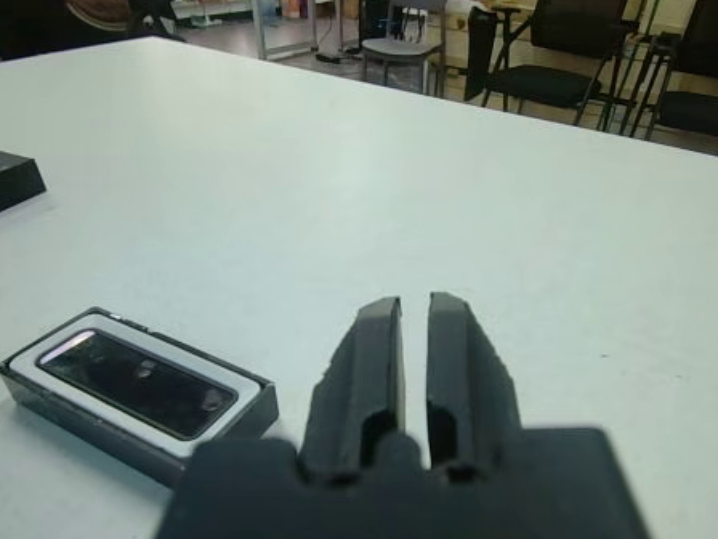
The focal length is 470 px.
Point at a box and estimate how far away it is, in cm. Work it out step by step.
Location: (29, 380)
Edges: (107, 453), (165, 335)
Apparent size = √((165 − 107)² + (453 − 335)²) = 131 px
Actual size ≈ 5.3 cm
Distance from the camera = focal length × actual size ÷ apparent size = 470 × 5.3 ÷ 131 = 19.0 cm
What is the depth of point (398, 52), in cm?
239.1
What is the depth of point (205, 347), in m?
0.242
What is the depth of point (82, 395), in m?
0.187
